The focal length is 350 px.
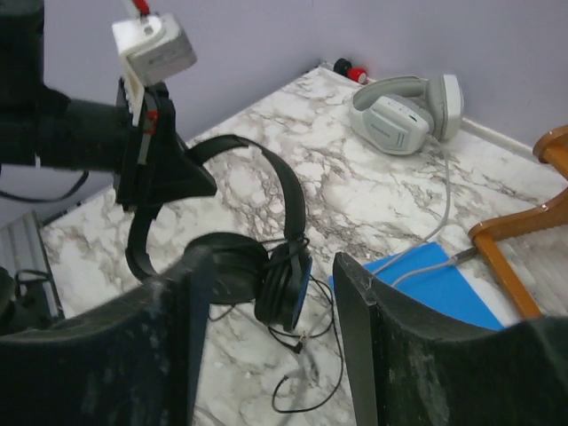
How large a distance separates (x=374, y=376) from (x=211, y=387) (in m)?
0.388

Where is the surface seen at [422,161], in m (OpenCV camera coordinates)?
(0.230, -0.092, 0.584)

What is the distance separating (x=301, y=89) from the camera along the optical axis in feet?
2.614

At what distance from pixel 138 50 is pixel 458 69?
0.559 meters

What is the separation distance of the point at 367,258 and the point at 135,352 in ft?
1.444

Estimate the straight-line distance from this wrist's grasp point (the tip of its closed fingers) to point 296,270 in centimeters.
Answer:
11.1

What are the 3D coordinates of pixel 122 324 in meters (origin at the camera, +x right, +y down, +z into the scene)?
(-0.035, 0.024, 0.075)

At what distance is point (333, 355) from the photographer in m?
0.413

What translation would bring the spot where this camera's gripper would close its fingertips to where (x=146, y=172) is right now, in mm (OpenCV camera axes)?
(-110, -55, 139)

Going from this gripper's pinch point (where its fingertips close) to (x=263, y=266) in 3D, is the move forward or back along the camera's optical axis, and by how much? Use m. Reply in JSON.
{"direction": "forward", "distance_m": 0.111}

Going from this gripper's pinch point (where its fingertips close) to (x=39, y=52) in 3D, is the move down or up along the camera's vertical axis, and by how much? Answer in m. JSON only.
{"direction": "up", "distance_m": 0.118}

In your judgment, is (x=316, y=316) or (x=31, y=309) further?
(x=31, y=309)

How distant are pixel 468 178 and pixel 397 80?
0.258 metres

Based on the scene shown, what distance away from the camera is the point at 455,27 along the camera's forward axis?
55.5 centimetres

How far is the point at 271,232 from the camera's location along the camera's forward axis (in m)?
0.550

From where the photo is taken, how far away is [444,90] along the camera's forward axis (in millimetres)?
549

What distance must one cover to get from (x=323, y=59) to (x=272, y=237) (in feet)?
1.858

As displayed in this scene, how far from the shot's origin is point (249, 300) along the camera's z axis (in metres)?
0.276

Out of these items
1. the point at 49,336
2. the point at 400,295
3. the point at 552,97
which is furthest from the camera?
the point at 552,97

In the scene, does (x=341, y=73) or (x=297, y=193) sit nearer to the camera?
(x=297, y=193)

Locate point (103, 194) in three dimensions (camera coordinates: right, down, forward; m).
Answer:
(-0.367, -0.041, 0.692)

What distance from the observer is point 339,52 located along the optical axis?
2.697 feet

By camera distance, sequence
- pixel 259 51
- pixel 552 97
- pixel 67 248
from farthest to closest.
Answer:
pixel 259 51
pixel 67 248
pixel 552 97

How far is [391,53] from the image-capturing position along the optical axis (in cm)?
69.3

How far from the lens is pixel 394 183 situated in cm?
56.6

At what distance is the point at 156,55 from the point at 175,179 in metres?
0.125

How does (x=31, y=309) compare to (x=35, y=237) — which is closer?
(x=31, y=309)
